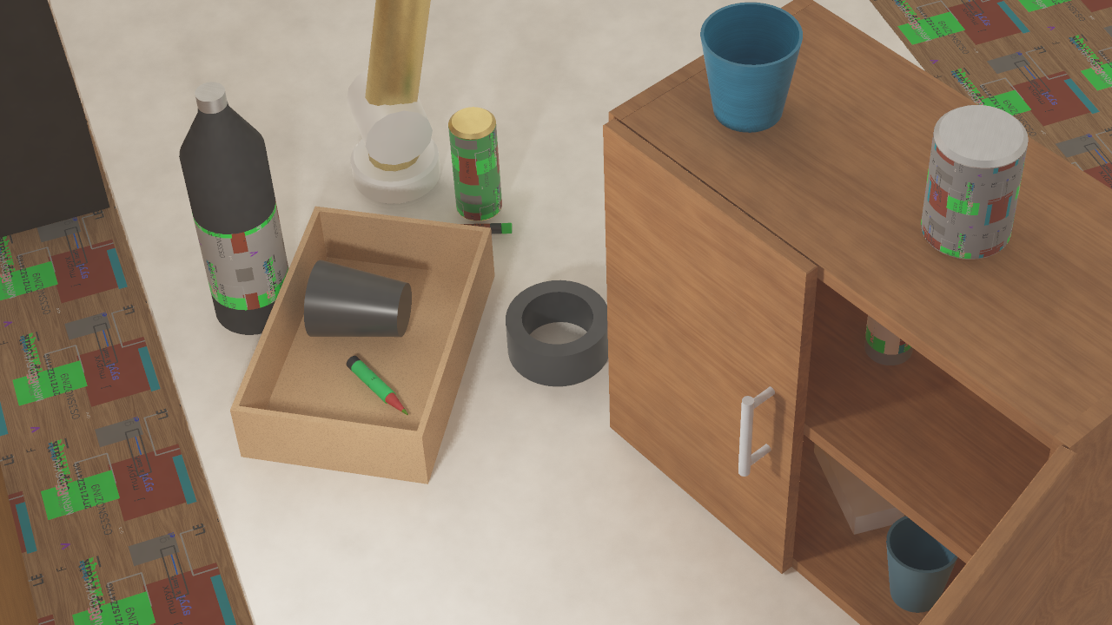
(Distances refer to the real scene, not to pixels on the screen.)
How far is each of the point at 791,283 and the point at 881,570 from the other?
1.307ft

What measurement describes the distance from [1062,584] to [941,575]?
17.6 cm

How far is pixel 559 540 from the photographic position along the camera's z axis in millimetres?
1987

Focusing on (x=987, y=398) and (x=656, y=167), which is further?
(x=656, y=167)

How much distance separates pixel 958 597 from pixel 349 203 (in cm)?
109.9

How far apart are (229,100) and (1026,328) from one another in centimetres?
119.5

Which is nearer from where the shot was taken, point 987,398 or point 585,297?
point 987,398

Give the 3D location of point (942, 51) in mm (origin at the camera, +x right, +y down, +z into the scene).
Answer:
(743, -502, 3858)

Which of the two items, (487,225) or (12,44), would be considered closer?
(487,225)

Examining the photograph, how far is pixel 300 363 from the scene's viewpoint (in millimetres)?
2156

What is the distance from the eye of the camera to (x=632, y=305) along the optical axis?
1903mm

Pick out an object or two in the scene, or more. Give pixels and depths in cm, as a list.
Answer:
- cup (750, 43): 177.0 cm
- can (973, 181): 157.7 cm

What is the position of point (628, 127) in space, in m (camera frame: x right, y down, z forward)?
(0.064, -0.164, 1.772)

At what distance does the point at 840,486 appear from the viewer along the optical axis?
1.967 m

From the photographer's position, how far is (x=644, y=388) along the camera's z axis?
1.974 metres

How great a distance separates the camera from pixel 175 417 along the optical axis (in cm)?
329.2

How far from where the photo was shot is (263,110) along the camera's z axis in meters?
2.445

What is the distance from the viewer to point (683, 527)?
6.537 ft
